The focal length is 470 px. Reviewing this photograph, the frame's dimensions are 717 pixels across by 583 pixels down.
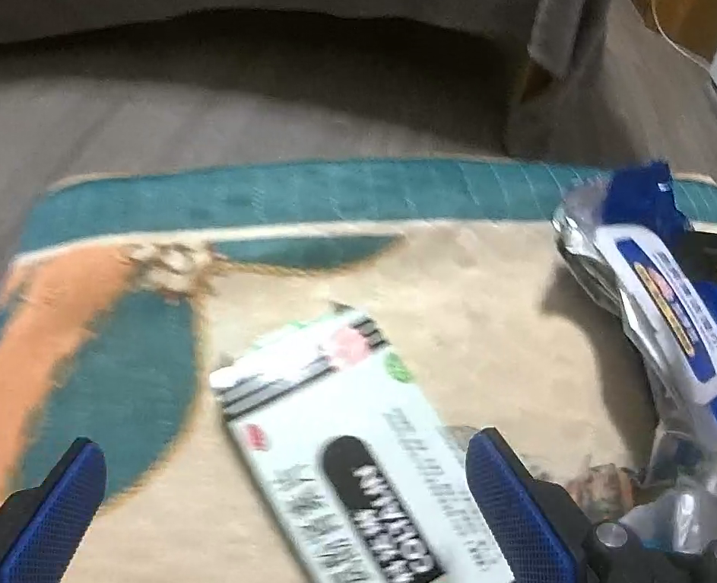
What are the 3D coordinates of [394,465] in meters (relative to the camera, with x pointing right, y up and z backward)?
(0.014, -0.062, -0.161)

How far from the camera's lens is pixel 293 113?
637 mm

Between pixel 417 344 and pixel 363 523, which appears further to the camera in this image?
pixel 417 344

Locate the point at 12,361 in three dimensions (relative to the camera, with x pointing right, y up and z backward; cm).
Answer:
(-16.2, -3.2, -17.6)

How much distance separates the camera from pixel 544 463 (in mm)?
184

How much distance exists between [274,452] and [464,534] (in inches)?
2.98

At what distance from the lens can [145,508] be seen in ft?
0.514

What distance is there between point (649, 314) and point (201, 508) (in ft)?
0.670

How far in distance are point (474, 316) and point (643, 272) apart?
0.087 m

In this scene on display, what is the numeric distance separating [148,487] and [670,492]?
0.215 meters

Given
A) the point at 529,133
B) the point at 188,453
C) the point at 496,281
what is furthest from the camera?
the point at 529,133

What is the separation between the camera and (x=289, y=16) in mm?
805

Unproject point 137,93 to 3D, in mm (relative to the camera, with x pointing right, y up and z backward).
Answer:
(-347, 328, -652)

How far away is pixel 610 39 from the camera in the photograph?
0.947 meters

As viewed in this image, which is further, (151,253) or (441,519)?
(151,253)

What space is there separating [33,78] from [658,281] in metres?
1.001

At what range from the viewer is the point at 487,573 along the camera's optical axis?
0.142m

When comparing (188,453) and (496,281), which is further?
(496,281)

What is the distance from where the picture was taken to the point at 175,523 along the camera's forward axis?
0.512 ft

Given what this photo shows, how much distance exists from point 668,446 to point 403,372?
0.407 feet

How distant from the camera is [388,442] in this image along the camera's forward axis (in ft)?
0.542

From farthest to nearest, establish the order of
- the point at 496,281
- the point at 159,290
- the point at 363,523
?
the point at 496,281 → the point at 159,290 → the point at 363,523

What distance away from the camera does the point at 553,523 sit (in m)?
0.076
